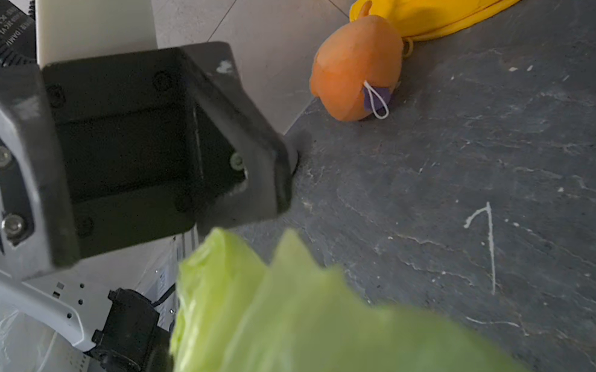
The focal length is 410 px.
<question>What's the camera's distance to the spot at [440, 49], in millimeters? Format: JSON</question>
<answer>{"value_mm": 504}</answer>
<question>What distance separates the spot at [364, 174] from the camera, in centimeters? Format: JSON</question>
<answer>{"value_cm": 49.8}</answer>
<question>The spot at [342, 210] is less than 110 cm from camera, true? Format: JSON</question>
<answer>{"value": true}</answer>
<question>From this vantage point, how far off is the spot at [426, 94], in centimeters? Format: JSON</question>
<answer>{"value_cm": 48.5}</answer>
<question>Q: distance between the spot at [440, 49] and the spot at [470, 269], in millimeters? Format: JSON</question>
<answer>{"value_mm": 249}</answer>
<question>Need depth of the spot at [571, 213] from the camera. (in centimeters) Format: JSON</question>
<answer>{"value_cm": 33.1}</answer>
